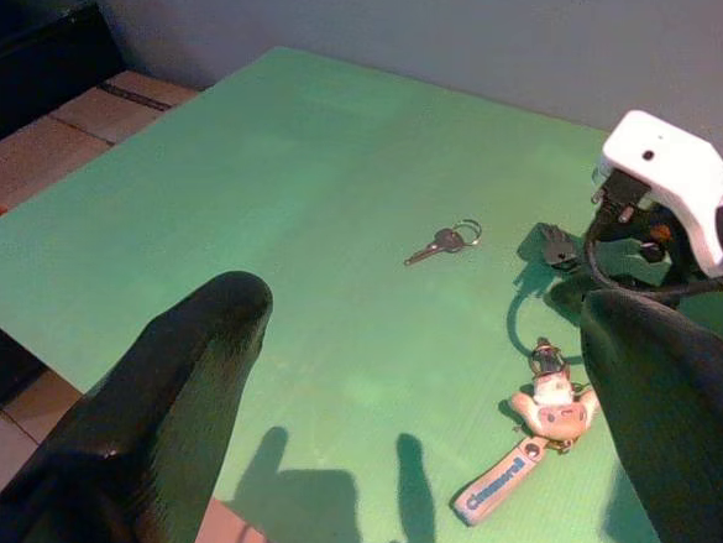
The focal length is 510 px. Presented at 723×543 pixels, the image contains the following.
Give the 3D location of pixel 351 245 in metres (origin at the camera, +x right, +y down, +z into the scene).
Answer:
(-0.008, -0.020, 0.405)

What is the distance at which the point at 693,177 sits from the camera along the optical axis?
0.826ft

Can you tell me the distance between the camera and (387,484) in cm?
28.5

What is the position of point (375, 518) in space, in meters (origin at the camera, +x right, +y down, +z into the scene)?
(0.007, 0.134, 0.274)

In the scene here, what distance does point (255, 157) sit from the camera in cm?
49.0

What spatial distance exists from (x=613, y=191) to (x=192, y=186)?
1.176ft

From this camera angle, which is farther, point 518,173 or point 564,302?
point 518,173

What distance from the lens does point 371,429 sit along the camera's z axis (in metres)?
0.306

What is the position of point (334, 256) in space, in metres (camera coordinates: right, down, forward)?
(-0.021, -0.011, 0.398)

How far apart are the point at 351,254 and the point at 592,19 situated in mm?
294

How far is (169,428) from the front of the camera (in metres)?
0.063

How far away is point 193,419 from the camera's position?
0.230ft

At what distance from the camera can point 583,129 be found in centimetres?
48.8

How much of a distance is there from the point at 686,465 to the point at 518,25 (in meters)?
0.481

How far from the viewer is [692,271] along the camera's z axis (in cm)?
27.0

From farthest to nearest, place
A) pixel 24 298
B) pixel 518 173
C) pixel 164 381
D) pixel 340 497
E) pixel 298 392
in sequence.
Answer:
1. pixel 518 173
2. pixel 24 298
3. pixel 298 392
4. pixel 340 497
5. pixel 164 381

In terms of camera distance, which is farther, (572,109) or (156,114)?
(156,114)

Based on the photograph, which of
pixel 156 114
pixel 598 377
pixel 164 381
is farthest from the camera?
pixel 156 114

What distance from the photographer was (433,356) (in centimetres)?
33.6

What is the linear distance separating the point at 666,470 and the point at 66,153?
0.792m

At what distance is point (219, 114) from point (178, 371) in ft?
1.732

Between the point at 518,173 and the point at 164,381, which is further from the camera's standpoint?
the point at 518,173

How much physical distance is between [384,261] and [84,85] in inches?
26.50
